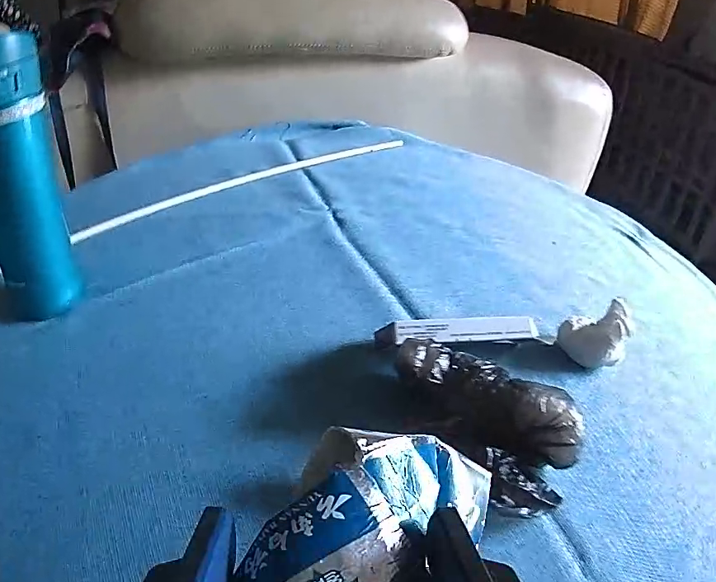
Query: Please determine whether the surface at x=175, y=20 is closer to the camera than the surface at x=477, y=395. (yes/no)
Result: No.
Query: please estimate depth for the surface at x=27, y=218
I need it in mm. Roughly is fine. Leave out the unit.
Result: 302
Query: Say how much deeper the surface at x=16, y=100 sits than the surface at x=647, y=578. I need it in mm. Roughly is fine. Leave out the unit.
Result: 43
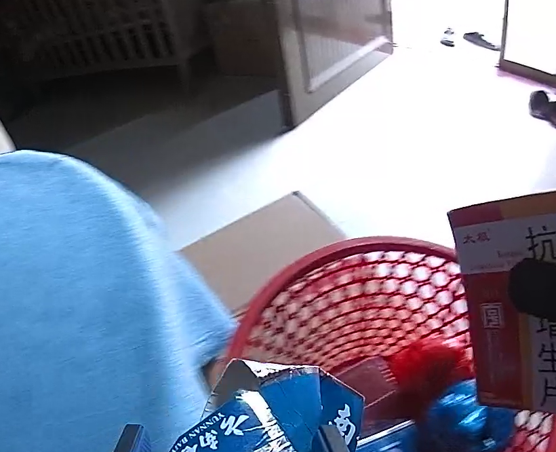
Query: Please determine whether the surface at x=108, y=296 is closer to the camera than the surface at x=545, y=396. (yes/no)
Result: No.
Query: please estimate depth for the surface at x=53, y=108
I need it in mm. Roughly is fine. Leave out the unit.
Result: 2106
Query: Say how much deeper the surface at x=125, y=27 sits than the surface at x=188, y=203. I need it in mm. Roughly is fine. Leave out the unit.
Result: 404
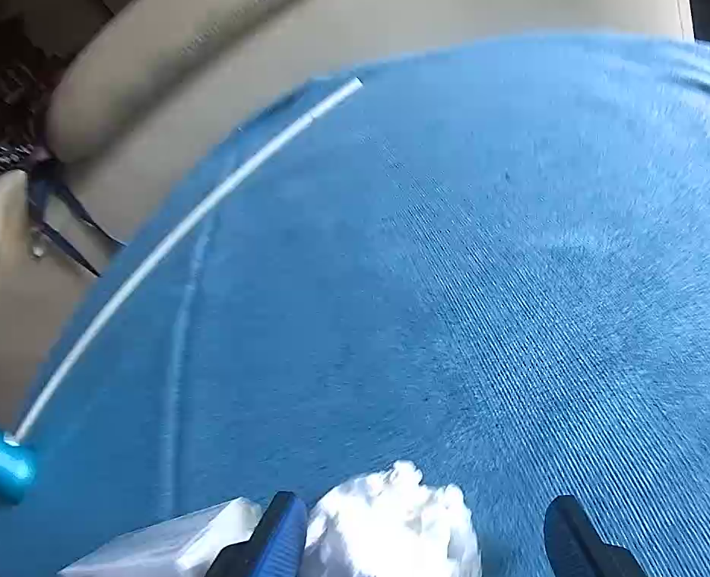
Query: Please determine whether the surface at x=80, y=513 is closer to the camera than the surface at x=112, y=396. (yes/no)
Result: Yes.
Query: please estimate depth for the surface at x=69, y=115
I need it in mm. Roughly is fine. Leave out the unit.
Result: 506
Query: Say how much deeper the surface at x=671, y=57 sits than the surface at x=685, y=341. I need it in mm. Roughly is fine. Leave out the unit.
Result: 121
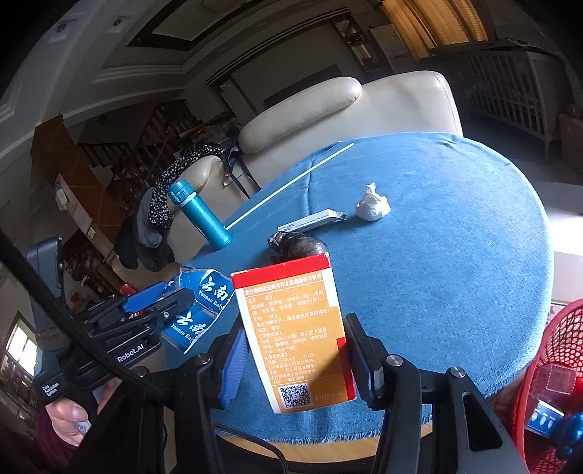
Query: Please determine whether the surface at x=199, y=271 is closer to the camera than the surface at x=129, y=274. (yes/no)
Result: Yes.
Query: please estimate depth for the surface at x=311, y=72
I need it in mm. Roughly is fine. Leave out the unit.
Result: 3167
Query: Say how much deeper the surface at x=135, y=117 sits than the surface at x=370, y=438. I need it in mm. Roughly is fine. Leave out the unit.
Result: 2442
